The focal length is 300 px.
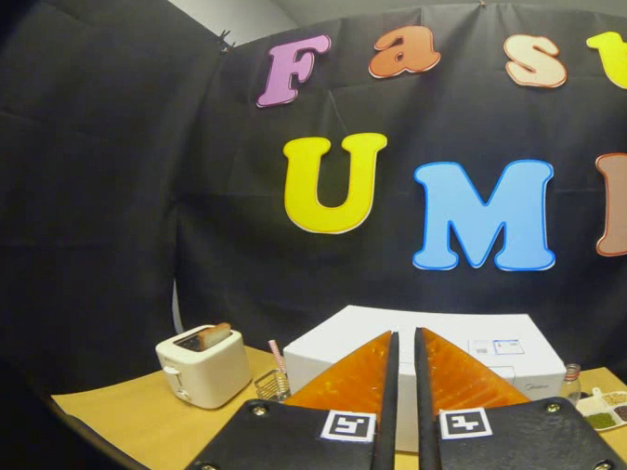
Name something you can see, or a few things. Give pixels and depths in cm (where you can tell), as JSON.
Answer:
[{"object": "white toaster", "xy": [202, 366], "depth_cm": 51.9}, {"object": "small bottle", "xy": [570, 381], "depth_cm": 27.3}, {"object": "small wire holder", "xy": [272, 385]}, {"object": "white microwave", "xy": [509, 352], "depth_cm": 35.0}, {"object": "wooden table", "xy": [119, 422]}]

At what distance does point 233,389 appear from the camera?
598 mm

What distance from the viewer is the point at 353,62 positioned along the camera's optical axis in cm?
80.6

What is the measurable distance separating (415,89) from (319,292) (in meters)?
0.681

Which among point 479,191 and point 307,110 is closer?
point 479,191

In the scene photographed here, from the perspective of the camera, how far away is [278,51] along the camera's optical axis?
3.109 ft

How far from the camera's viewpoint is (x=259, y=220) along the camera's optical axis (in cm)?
88.7

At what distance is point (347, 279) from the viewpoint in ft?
2.514

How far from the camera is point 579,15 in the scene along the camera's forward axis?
0.429 m

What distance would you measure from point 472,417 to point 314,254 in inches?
29.39

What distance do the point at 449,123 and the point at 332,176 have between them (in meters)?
0.344

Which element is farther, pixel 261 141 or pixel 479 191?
pixel 261 141

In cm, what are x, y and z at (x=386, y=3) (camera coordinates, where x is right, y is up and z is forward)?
(34.6, 182.5, 147.7)

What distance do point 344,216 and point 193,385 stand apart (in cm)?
58.4

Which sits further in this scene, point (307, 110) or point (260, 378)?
point (307, 110)

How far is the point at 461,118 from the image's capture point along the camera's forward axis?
638 mm

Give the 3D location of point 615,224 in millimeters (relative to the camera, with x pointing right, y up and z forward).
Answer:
(681, 11, 444)

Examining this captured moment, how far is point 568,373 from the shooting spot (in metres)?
0.281
